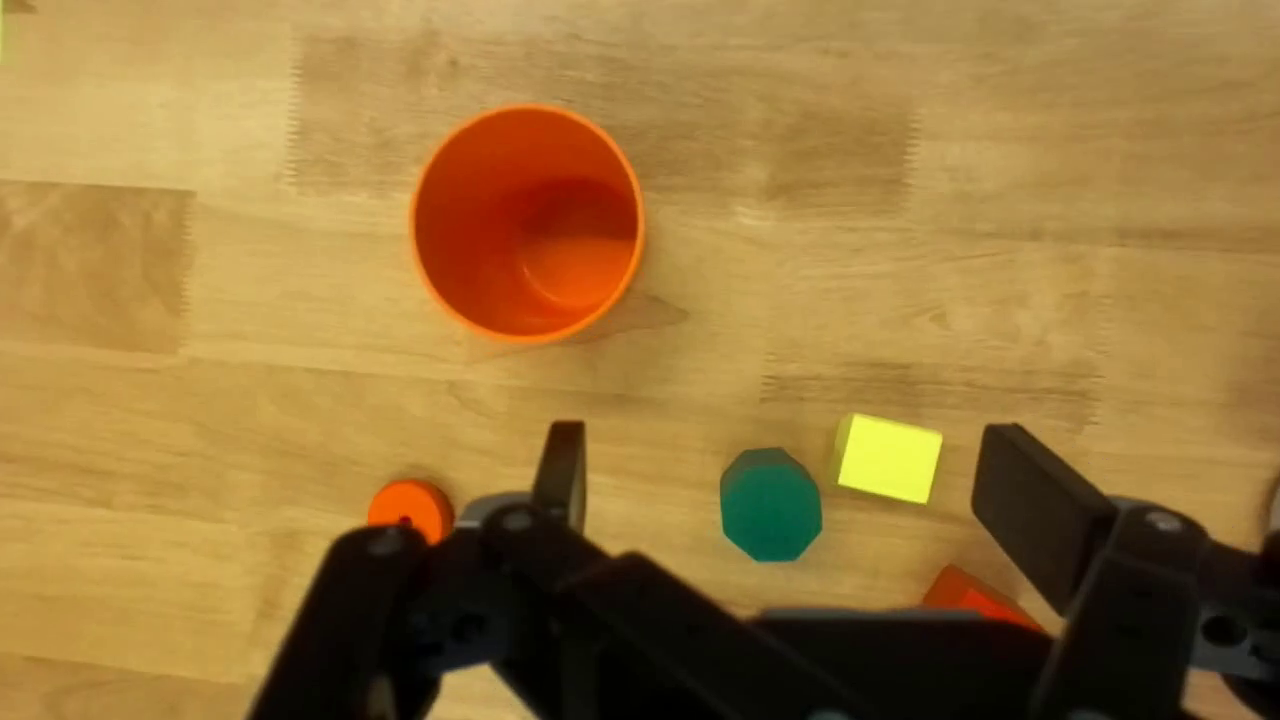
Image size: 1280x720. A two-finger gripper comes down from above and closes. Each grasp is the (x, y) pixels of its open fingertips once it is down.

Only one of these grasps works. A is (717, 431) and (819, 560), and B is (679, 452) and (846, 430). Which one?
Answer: A

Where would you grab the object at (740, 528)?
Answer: [[696, 509], [839, 480]]

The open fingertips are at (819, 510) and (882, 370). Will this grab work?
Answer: No

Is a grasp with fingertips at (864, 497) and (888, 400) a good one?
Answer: Yes

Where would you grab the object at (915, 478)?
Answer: [[863, 508], [892, 390]]

